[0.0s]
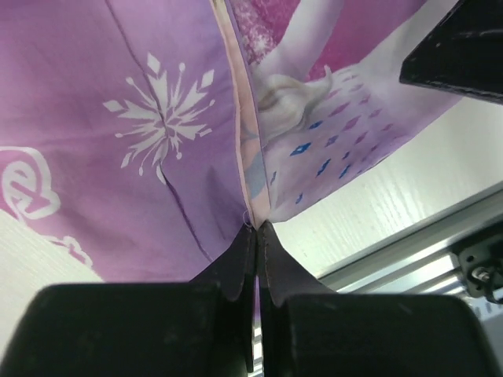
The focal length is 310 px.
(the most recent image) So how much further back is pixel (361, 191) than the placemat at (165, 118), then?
It's 4.4 centimeters farther away.
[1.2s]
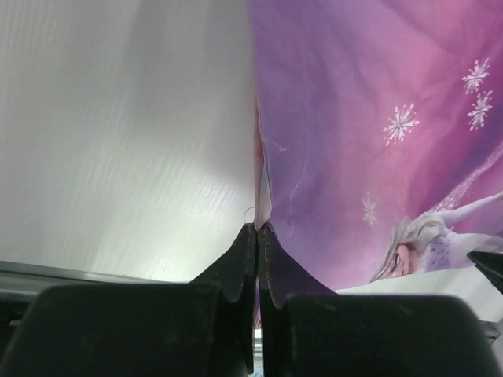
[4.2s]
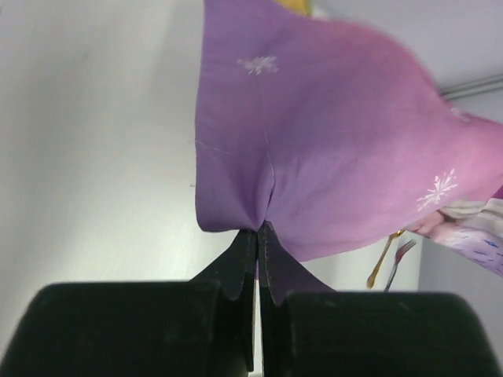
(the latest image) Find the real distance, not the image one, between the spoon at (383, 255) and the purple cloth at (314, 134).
62.9 centimeters
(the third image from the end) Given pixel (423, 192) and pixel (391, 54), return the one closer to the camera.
Pixel (391, 54) is closer to the camera.
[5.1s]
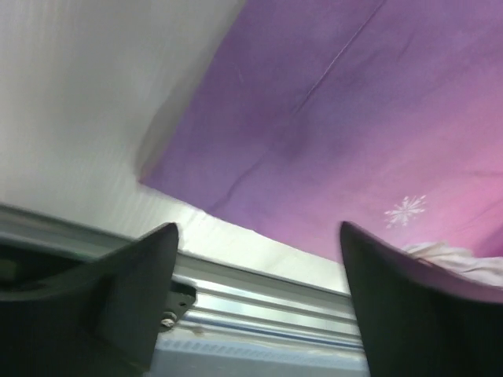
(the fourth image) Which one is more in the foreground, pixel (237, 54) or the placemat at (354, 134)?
The nearer one is pixel (237, 54).
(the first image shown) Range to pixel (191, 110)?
Estimated at 18.4 centimeters.
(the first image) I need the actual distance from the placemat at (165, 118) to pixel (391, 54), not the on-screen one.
It's about 14.3 centimeters.
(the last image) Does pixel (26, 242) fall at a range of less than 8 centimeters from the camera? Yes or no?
No.
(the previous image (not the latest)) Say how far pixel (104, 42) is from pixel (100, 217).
About 22.9 centimeters, straight-line.
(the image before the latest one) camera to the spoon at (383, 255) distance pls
It's about 72.7 centimeters away.
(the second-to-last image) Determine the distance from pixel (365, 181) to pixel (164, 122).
Roughly 32.8 centimeters in a straight line.
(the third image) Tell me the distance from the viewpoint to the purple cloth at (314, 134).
Looks like 19.1 centimeters.
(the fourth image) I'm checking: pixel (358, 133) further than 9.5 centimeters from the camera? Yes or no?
Yes.
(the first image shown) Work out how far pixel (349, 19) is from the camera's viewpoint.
It's roughly 17.4 centimeters from the lens.
